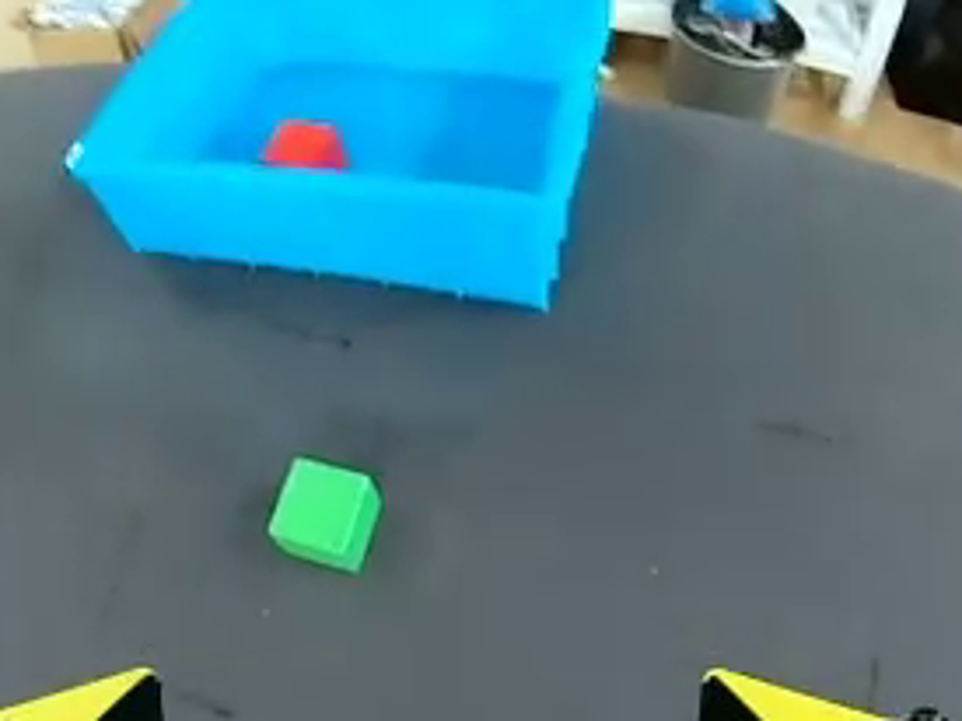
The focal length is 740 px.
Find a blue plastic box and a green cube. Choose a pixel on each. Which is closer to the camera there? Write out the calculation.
Blue plastic box: at (453, 78), depth ≈ 38.2 cm
Green cube: at (330, 502), depth ≈ 25.5 cm
Compare the depths: 25.5 < 38.2
Closer: green cube
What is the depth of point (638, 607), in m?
0.26
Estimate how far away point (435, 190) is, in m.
0.26
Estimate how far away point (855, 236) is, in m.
0.32
